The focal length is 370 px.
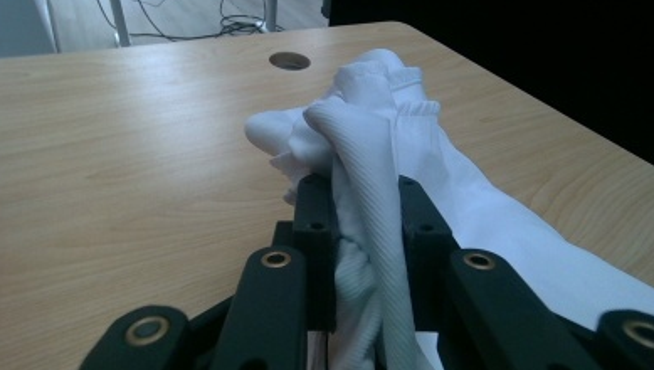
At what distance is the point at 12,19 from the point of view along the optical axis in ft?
4.25

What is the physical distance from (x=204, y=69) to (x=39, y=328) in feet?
0.95

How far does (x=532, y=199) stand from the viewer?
304 mm

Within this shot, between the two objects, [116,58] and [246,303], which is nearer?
[246,303]

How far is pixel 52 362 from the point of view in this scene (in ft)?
0.56

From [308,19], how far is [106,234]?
7.457 feet

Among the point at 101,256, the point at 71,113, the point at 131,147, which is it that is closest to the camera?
the point at 101,256

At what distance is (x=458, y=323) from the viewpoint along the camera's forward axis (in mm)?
68

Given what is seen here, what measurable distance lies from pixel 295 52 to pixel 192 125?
19.1 cm

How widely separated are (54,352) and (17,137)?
0.627ft

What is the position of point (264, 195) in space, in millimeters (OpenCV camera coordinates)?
(-45, 8, 267)

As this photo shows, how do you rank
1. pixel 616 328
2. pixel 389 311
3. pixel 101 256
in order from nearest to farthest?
pixel 616 328, pixel 389 311, pixel 101 256

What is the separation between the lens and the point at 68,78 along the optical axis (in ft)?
1.13

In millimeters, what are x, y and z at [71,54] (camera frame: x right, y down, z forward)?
(-270, -138, 379)

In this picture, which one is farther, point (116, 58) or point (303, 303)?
point (116, 58)

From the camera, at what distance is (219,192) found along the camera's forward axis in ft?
0.86

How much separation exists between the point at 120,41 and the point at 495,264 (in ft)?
6.41

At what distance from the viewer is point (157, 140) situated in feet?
0.97

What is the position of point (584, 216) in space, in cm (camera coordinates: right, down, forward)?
(20.9, 2.5, 29.6)

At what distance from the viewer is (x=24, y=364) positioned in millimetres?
168

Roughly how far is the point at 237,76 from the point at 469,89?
0.889 ft

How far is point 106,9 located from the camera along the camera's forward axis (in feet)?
6.50

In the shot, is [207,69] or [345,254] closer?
[345,254]
